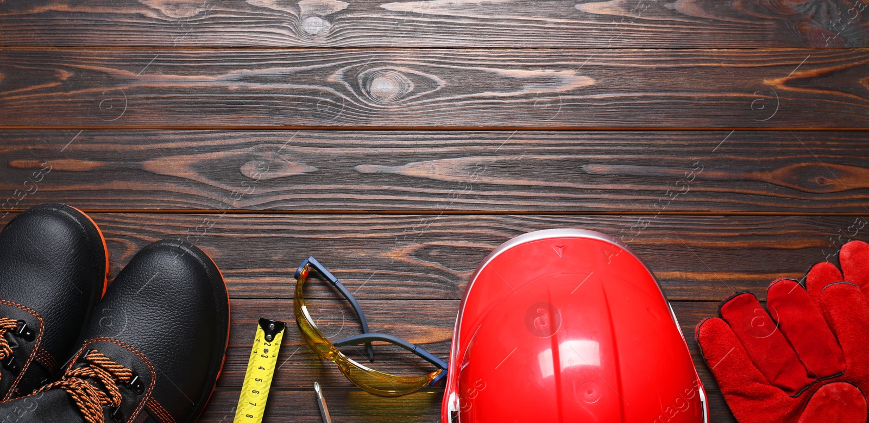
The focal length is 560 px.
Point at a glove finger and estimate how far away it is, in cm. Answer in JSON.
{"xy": [764, 343], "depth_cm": 48.7}
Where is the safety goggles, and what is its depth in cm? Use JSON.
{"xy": [366, 339], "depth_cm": 46.0}
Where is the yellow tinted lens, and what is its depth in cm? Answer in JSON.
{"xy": [345, 361], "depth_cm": 44.1}
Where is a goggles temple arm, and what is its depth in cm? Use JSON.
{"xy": [395, 342], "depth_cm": 45.2}
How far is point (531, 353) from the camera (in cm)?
34.9
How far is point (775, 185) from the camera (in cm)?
51.4
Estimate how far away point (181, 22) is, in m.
0.541
